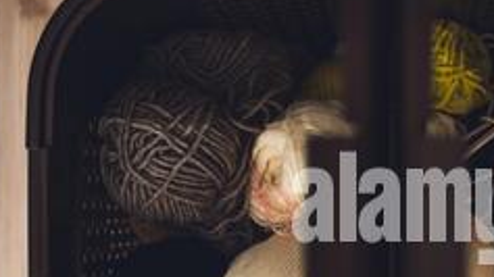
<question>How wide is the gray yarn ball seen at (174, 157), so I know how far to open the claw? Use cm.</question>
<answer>10 cm.</answer>
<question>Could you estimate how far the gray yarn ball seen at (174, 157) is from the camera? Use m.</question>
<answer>0.78 m.</answer>
